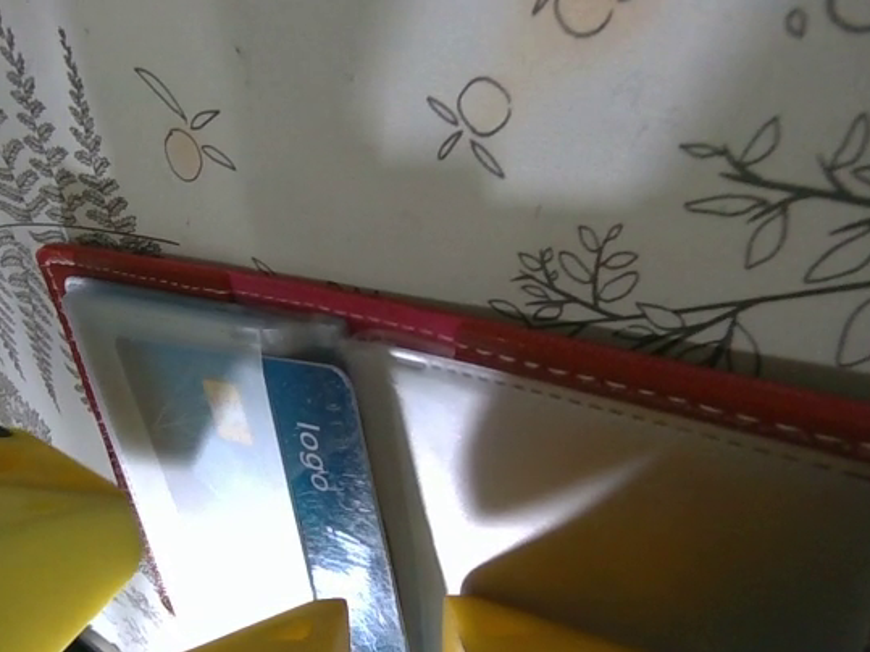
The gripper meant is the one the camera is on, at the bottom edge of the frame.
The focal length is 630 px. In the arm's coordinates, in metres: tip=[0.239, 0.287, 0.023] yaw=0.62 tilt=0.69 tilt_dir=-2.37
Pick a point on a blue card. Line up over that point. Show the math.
Blue card: at (330, 484)
Spot straight below the gripper: (429, 592)
Gap right in the picture ≈ -0.016 m
Gap up in the picture ≈ 0.015 m
Picture right, in the arm's axes = (cos(yaw), sin(yaw)) = (cos(0.62), sin(0.62)) = (0.814, 0.581)
Picture up, in the arm's axes = (-sin(yaw), cos(yaw)) = (-0.581, 0.814)
Move = gap right × picture right + gap up × picture up = -0.016 × (0.814, 0.581) + 0.015 × (-0.581, 0.814) = (-0.022, 0.003) m
New position = tip + move = (0.239, 0.287) + (-0.022, 0.003) = (0.217, 0.290) m
Distance to move = √((-0.022)² + 0.003²) = 0.022 m
Lined up already (within 0.02 m)? 0.022 ≥ 0.02, so no
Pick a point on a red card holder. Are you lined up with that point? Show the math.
Red card holder: at (643, 362)
Spot straight below the gripper: (429, 592)
Gap right in the picture ≈ 0.024 m
Gap up in the picture ≈ 0.047 m
Picture right, in the arm's axes = (cos(yaw), sin(yaw)) = (cos(0.62), sin(0.62)) = (0.814, 0.581)
Picture up, in the arm's axes = (-sin(yaw), cos(yaw)) = (-0.581, 0.814)
Move = gap right × picture right + gap up × picture up = 0.024 × (0.814, 0.581) + 0.047 × (-0.581, 0.814) = (-0.008, 0.052) m
New position = tip + move = (0.239, 0.287) + (-0.008, 0.052) = (0.231, 0.339) m
Distance to move = √((-0.008)² + 0.052²) = 0.053 m
Lined up (within 0.02 m)? 0.053 ≥ 0.02, so no
